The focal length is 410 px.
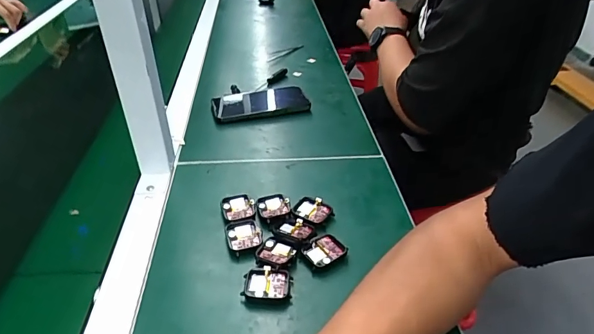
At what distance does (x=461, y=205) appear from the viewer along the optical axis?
1.364 feet

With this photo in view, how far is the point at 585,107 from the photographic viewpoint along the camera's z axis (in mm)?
2255

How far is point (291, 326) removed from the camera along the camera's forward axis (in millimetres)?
380

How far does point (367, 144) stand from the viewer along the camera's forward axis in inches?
24.97

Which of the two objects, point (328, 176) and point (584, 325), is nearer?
point (328, 176)

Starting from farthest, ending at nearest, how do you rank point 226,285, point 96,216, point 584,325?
point 584,325, point 96,216, point 226,285

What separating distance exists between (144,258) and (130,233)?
36 millimetres

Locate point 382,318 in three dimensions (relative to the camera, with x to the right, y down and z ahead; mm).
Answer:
(68, 119, 324)

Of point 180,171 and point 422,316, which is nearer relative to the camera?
point 422,316

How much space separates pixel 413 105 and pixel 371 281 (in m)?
0.439

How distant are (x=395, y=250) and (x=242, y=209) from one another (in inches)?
7.68

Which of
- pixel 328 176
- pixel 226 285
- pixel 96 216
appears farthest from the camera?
pixel 328 176

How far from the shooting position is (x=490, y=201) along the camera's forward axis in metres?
0.366

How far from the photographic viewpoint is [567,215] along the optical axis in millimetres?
298

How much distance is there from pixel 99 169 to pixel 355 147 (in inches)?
14.17

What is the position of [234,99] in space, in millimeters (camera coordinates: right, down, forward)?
(-116, -127, 769)

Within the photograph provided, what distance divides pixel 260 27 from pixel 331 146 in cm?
73.7

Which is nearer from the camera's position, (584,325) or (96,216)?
(96,216)

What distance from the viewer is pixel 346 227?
1.594 feet

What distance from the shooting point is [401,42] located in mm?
837

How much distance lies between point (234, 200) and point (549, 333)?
3.439ft

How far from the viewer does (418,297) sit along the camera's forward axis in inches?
13.28

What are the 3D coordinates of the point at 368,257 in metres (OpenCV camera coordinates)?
(0.079, 0.100, 0.456)
